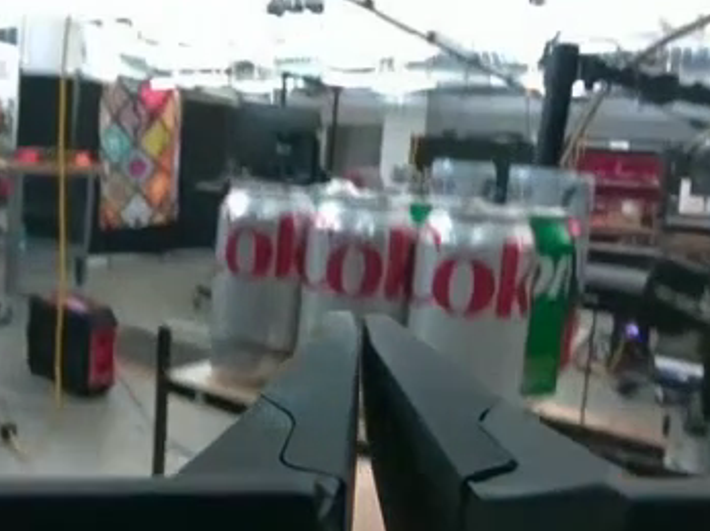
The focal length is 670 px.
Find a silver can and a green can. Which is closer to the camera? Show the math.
Silver can: at (472, 273), depth ≈ 33.9 cm
Green can: at (555, 281), depth ≈ 41.0 cm
Depths: 33.9 < 41.0
Answer: silver can
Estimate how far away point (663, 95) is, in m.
1.201
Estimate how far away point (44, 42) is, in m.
4.724
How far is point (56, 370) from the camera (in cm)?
296.6
